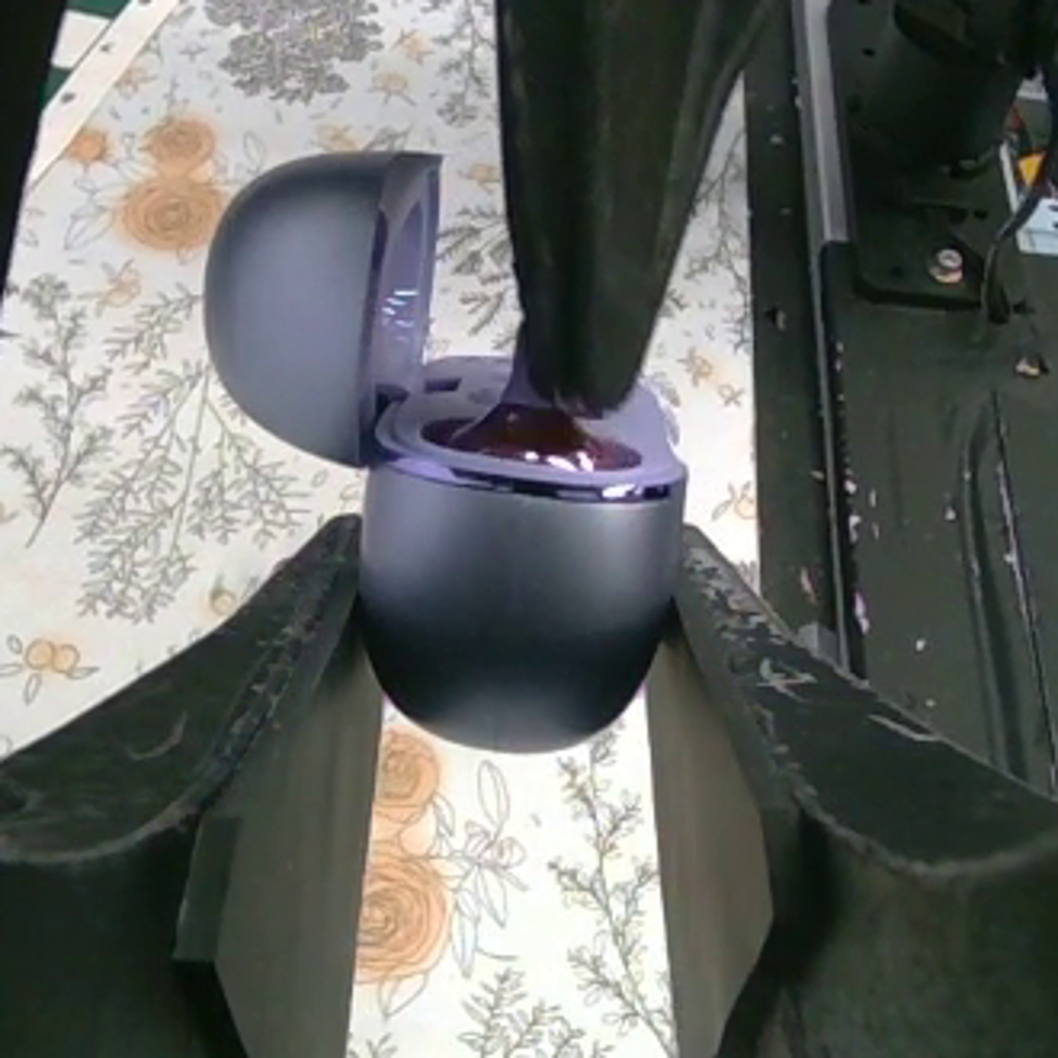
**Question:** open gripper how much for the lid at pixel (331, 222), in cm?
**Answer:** approx. 1.8 cm

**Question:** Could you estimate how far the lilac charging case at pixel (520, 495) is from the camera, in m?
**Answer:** approx. 0.107 m

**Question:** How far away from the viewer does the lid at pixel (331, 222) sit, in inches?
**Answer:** approx. 4.3 in

